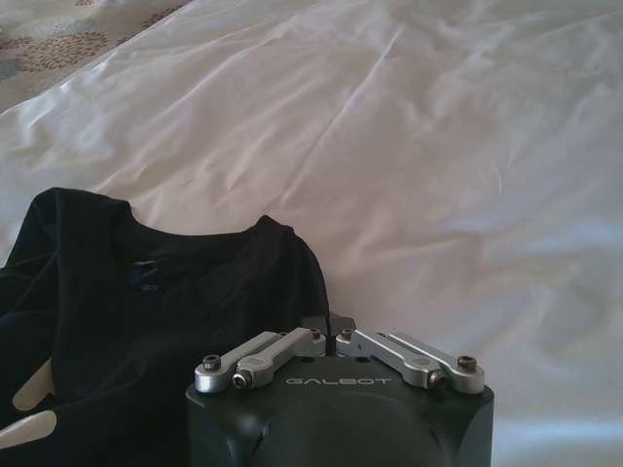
[request] Check which of the surface at (x=508, y=228) and the surface at (x=74, y=162) is farther from the camera.
[reply] That would be the surface at (x=74, y=162).
[request] Check which of the surface at (x=73, y=31) and the surface at (x=532, y=133) is farther from the camera.
[reply] That would be the surface at (x=73, y=31).
[request] Check which of the surface at (x=531, y=17) and the surface at (x=311, y=113) is farther from the camera.
[reply] That would be the surface at (x=531, y=17).
[request] Could you estimate how far the surface at (x=175, y=51) is from the camera in millimetres?
[reply] Looks like 578 millimeters.
[request] How distant is the surface at (x=74, y=162) from the surface at (x=508, y=228) in millimetres?
[reply] The distance is about 433 millimeters.
